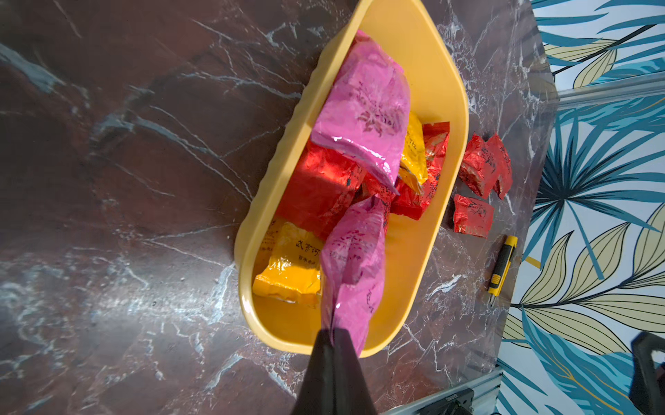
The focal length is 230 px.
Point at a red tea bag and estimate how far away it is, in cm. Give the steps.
Location: (474, 212)
Edge pixels: (468, 234), (475, 199)
Apparent span = sqrt((475 - 468)**2 + (234 - 199)**2) = 36 px
Real span ~ 5.2 cm
Depth = focal length * real span / apparent span = 230 * 5.2 / 36 = 33.2 cm
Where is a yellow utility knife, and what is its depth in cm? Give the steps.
Location: (499, 273)
Edge pixels: (489, 304), (512, 235)
Apparent span = sqrt((512 - 489)**2 + (304 - 235)**2) = 73 px
Real span ~ 15.1 cm
Depth = focal length * real span / apparent span = 230 * 15.1 / 73 = 47.6 cm
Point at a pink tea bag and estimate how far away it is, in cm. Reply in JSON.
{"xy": [361, 124], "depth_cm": 12.0}
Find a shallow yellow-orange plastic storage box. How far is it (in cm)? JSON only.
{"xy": [398, 23], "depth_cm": 18.3}
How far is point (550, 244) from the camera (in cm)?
62.6
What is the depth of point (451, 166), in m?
0.23
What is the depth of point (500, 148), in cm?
40.0
